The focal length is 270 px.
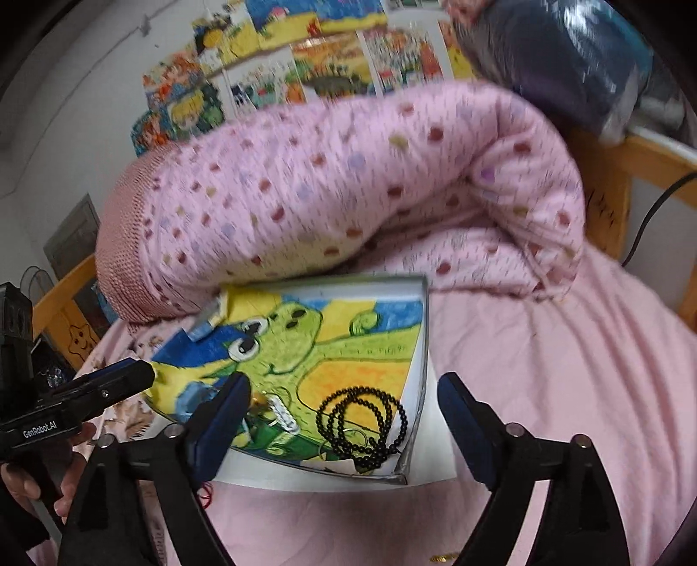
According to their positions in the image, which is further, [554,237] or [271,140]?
[271,140]

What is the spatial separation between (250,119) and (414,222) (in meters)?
0.37

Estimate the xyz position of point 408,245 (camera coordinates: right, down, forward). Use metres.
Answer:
(0.089, -0.079, 0.355)

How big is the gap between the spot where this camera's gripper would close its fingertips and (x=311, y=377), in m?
0.17

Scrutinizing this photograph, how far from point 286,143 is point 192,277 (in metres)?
0.25

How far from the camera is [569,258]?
0.742 ft

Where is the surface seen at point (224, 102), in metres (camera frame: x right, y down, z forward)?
(-0.466, -0.784, 0.745)

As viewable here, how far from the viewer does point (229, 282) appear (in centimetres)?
40.3

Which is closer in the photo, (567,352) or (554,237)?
(567,352)

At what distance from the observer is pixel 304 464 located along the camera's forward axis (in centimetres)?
17.2

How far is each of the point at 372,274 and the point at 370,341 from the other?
0.305ft

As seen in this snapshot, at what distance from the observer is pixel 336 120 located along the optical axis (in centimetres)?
29.4

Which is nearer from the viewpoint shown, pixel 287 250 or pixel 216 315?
pixel 287 250

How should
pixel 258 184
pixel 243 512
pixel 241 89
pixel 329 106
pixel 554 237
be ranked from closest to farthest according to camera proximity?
pixel 243 512 → pixel 554 237 → pixel 258 184 → pixel 329 106 → pixel 241 89

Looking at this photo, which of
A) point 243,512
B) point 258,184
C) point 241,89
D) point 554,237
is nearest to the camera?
point 243,512

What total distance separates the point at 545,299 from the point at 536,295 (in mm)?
12

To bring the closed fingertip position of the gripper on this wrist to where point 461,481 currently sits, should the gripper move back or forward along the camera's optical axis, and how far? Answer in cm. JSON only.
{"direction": "forward", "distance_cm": 2.8}

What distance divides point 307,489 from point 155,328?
1.636 feet

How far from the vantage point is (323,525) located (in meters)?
0.16

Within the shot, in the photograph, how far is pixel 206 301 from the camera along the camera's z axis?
0.44 m

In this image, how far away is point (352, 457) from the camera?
0.654ft

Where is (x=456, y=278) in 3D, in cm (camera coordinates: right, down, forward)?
(14.2, -3.1, 31.6)

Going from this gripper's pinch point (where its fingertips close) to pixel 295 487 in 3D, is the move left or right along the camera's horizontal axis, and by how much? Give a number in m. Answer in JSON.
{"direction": "left", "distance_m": 0.043}

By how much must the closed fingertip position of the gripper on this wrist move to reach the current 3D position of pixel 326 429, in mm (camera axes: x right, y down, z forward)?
(-18, 81, 102)

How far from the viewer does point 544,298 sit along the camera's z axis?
0.829 ft

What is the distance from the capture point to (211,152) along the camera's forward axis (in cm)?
36.9

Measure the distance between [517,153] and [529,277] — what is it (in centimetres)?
14.2
